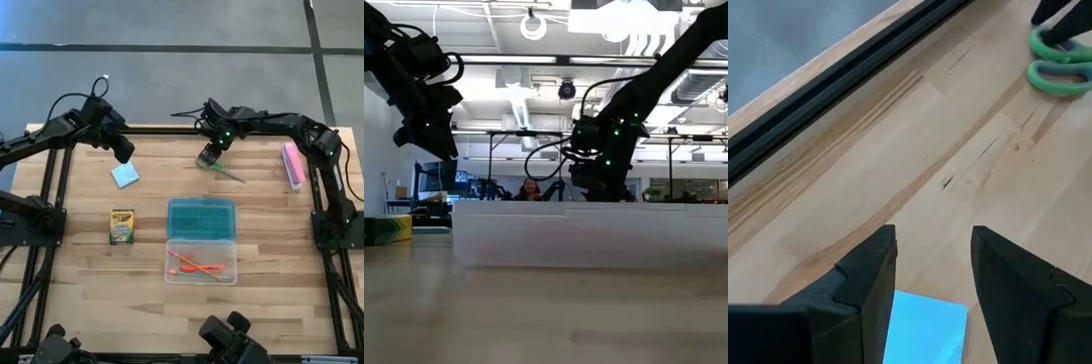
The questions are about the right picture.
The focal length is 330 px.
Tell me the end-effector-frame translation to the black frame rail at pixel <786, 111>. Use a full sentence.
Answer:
Your fingertips get to the black frame rail at pixel <786, 111> if you move the hand 10.3 centimetres to the left, 2.4 centimetres up and 15.1 centimetres forward.
